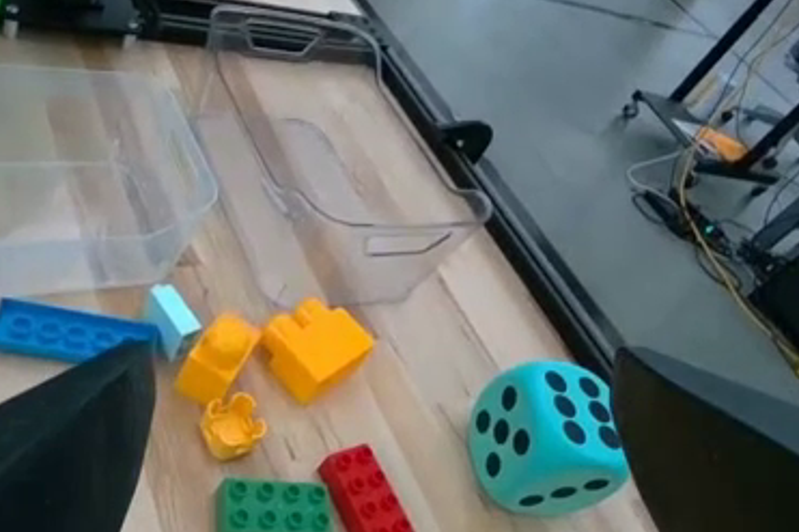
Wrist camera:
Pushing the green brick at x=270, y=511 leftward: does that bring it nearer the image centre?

No.

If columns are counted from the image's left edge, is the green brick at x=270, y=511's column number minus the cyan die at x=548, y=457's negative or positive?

Negative.

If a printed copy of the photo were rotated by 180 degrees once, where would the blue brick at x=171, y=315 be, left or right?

Right.

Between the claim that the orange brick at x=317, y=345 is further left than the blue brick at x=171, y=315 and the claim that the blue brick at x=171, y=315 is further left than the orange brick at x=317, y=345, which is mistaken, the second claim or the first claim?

The first claim.

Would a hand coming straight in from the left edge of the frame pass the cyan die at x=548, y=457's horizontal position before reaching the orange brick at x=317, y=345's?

No.

